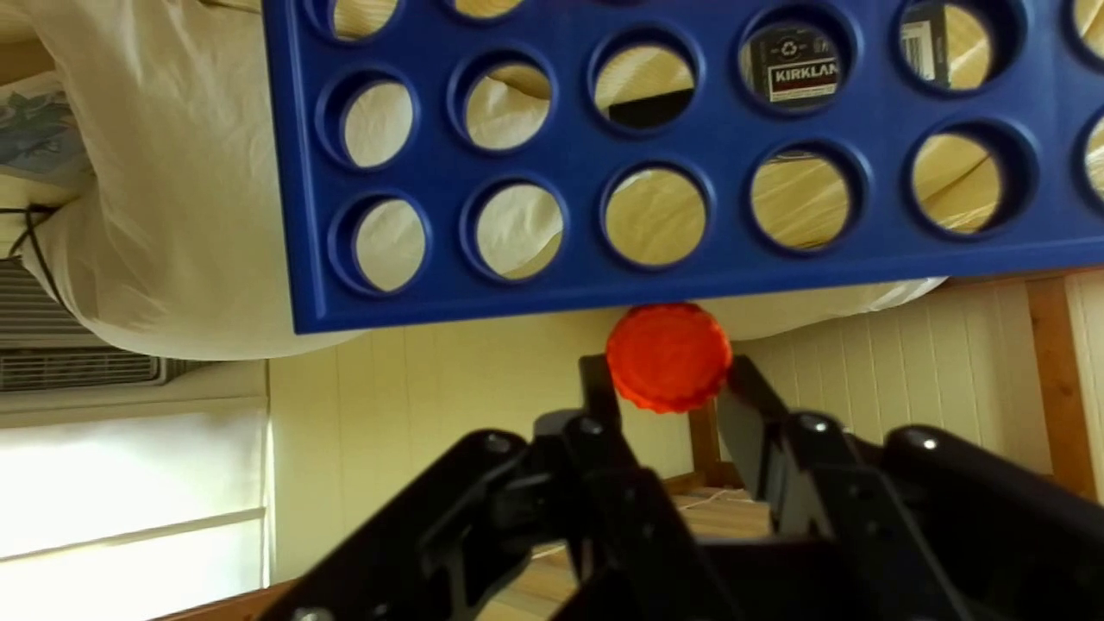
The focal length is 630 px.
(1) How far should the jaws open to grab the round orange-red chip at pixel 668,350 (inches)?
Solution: It measures about 1.2 inches.
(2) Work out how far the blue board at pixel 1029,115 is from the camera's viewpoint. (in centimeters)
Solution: That's 13.8 centimeters.
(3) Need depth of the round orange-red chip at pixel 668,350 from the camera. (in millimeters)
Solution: 157 millimeters from the camera.
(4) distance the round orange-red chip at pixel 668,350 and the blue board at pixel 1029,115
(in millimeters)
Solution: About 93 millimeters, straight-line.
